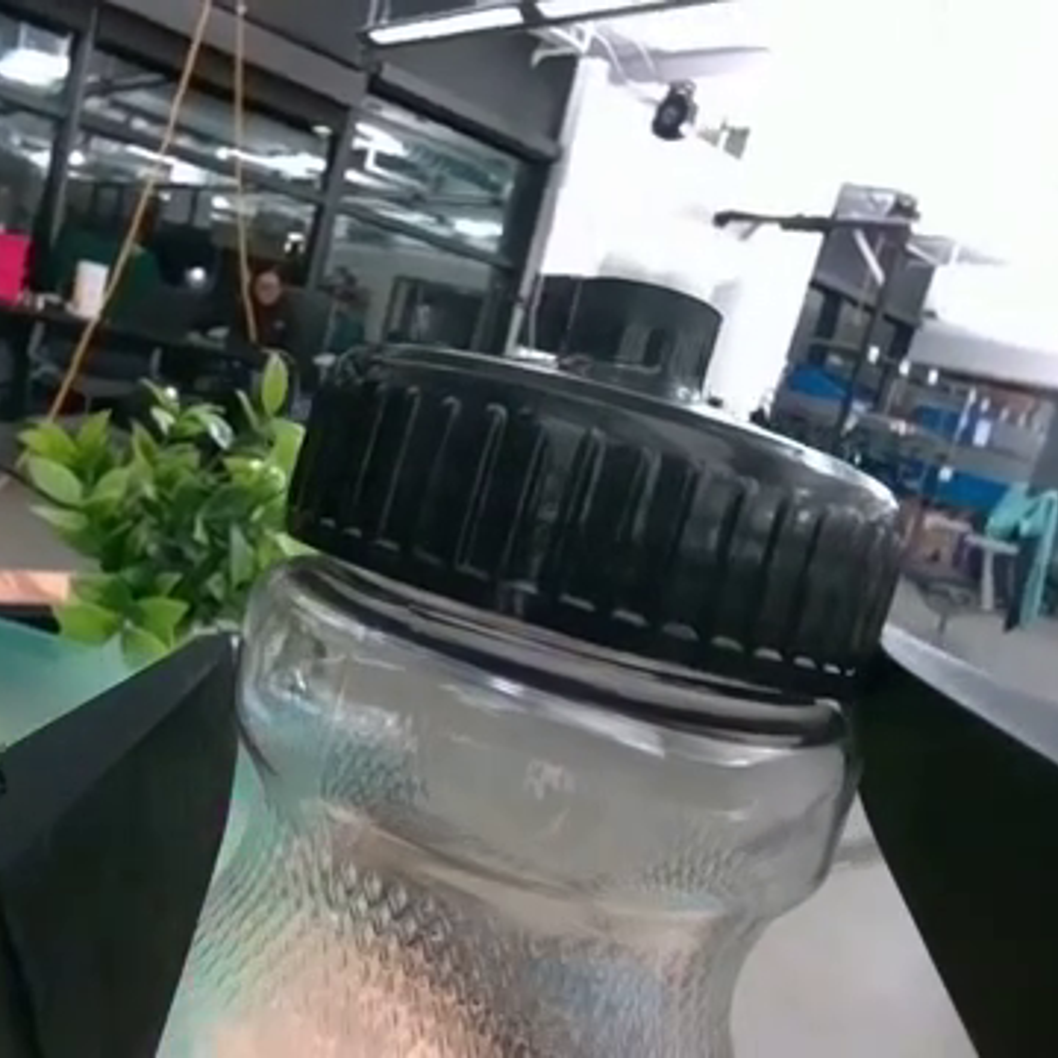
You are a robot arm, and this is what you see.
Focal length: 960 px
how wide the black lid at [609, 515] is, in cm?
Looks like 2.1 cm.
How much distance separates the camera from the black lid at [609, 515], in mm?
Its depth is about 77 mm.
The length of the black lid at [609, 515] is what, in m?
Best guess, 0.055 m.
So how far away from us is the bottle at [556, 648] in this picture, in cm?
Looks like 7.7 cm.
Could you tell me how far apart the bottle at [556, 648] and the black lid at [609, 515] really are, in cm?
I get 1.1 cm.
